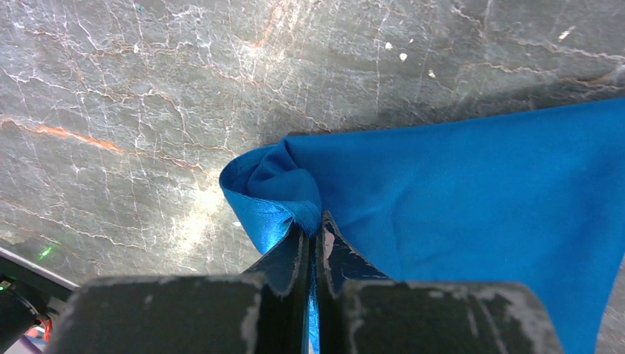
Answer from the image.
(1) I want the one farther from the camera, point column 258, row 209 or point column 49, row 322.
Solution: point column 49, row 322
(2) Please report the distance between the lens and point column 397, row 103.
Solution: 137 mm
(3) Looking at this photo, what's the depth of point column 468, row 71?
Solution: 125 mm
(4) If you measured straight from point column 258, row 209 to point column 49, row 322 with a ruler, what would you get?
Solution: 309 mm
